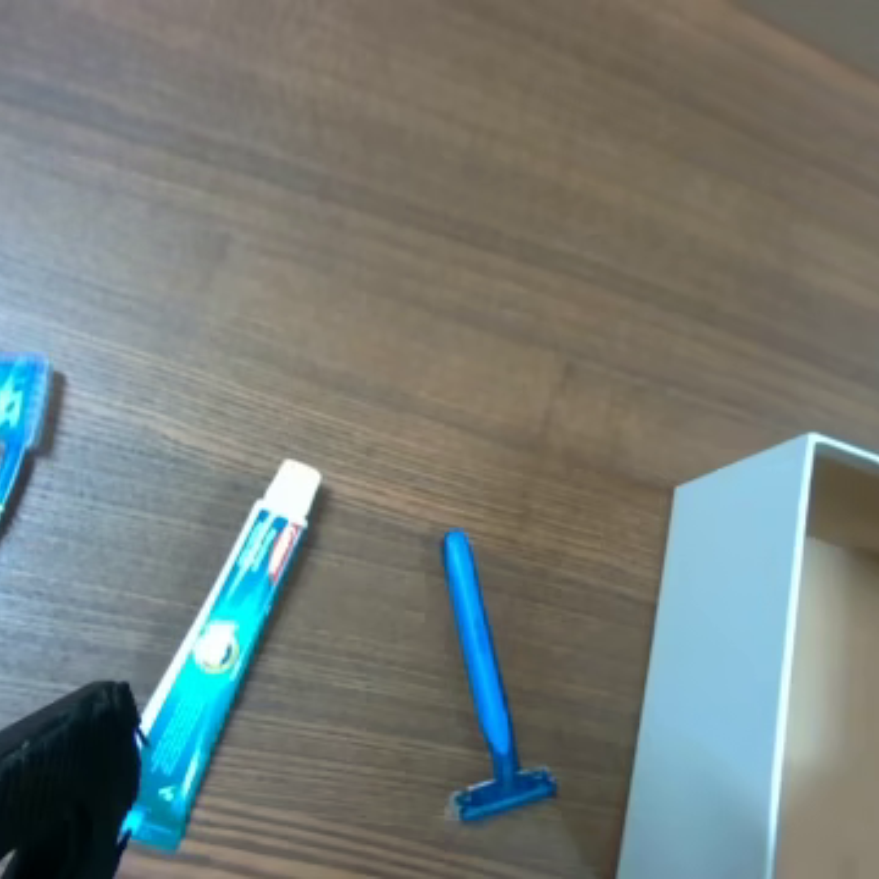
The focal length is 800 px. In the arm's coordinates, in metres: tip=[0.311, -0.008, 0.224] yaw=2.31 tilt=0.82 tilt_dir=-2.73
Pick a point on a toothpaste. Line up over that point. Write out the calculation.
Toothpaste: at (184, 716)
Going straight down, the gripper lands at: (321, 700)
Offset right in the image ≈ -0.050 m
Offset up in the image ≈ -0.006 m
Image right, in the arm's axes = (cos(yaw), sin(yaw)) = (cos(2.31), sin(2.31)) = (-0.674, 0.739)
Image up, in the arm's axes = (-sin(yaw), cos(yaw)) = (-0.739, -0.674)
Move = offset right * image right + offset up * image up = -0.050 * (-0.674, 0.739) + (-0.006) * (-0.739, -0.674) = (0.038, -0.033) m
Target = tip + move = (0.311, -0.008) + (0.038, -0.033) = (0.349, -0.041) m
Distance to move = sqrt(0.038^2 + (-0.033)^2) = 0.050 m
Lined up already (within 0.02 m)? 0.050 >= 0.02, so no
